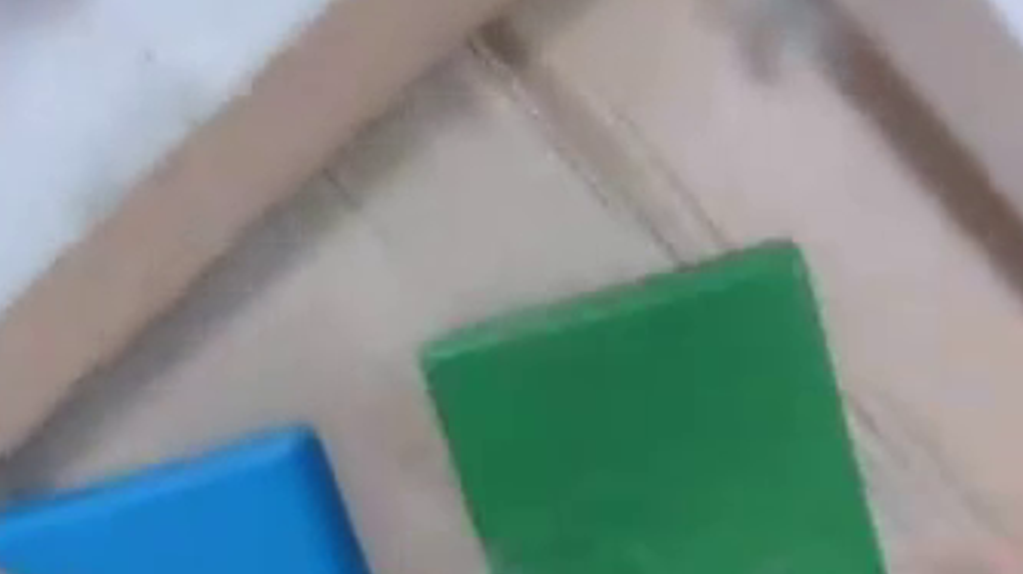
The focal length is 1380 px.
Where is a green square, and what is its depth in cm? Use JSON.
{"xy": [658, 449], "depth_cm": 13.3}
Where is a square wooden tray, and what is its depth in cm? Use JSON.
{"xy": [966, 118], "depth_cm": 12.7}
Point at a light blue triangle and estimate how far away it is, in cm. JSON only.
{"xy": [198, 560], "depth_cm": 13.7}
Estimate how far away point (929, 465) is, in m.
0.136
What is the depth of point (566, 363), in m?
0.131
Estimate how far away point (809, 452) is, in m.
0.132
